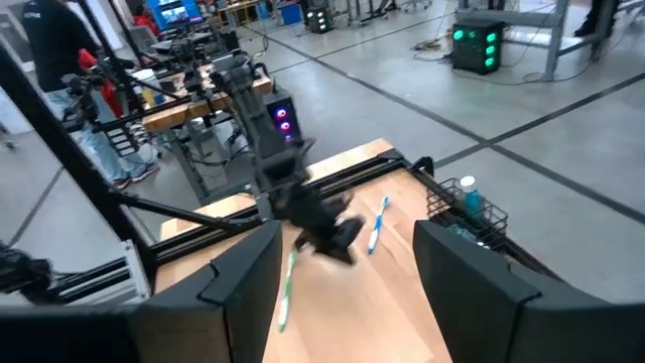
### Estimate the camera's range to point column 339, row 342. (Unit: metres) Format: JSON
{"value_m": 0.568}

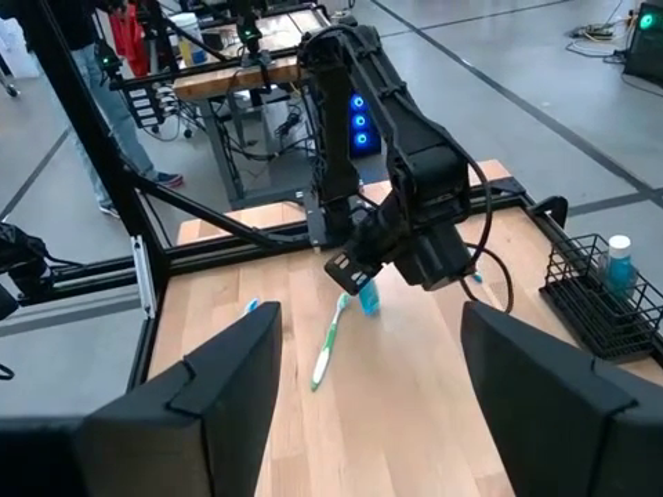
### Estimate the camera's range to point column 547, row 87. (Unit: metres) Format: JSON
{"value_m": 3.391}

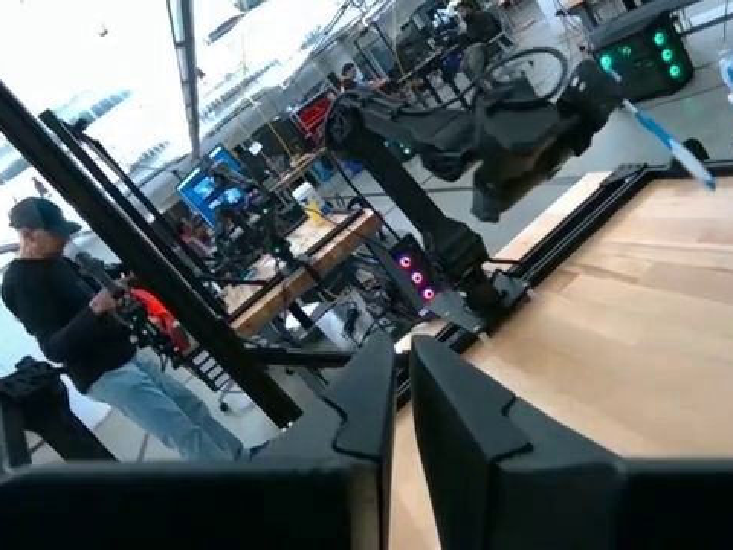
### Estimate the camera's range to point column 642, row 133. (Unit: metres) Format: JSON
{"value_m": 3.114}

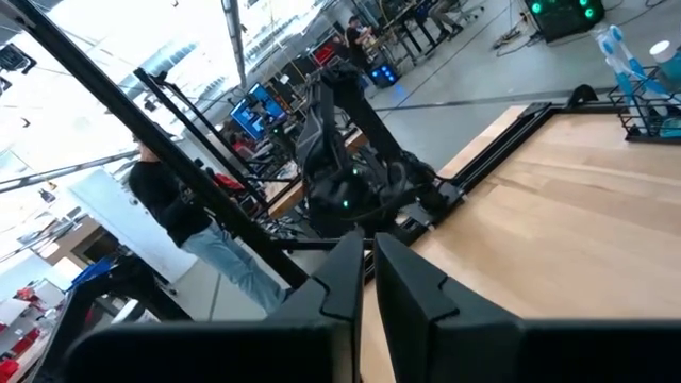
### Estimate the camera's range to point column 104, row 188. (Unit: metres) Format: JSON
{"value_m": 5.253}

